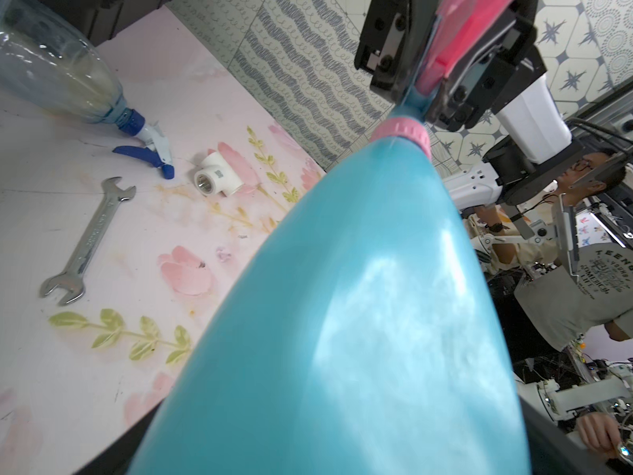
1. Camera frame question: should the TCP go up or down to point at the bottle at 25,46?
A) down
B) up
B
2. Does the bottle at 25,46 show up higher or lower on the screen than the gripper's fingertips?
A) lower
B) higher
B
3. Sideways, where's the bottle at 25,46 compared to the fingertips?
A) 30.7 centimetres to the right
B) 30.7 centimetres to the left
B
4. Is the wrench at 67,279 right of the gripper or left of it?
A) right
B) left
B
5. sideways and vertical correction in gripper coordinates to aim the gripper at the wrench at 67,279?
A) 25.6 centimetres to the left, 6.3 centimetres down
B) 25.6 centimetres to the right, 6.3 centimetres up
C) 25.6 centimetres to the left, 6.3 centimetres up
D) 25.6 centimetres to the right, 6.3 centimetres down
A
